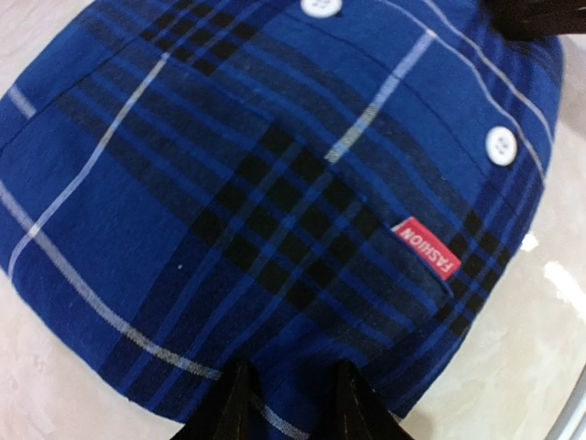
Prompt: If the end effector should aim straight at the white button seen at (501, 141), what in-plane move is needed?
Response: Right 8.8 cm, up 6.9 cm

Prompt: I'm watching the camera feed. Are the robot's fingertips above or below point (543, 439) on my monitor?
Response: Above

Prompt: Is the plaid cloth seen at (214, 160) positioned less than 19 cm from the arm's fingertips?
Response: Yes

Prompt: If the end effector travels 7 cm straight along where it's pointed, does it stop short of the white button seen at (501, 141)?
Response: No

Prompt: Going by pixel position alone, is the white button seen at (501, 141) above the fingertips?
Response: Yes

